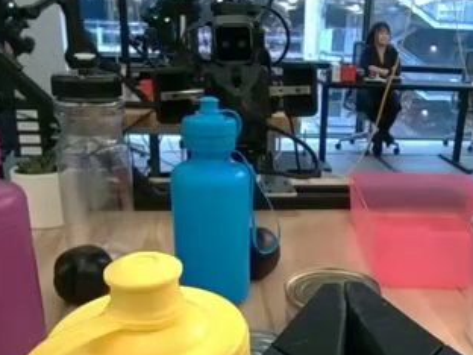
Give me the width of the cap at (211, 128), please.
49 mm
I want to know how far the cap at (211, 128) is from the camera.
420 mm
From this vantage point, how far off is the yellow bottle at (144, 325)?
104 mm
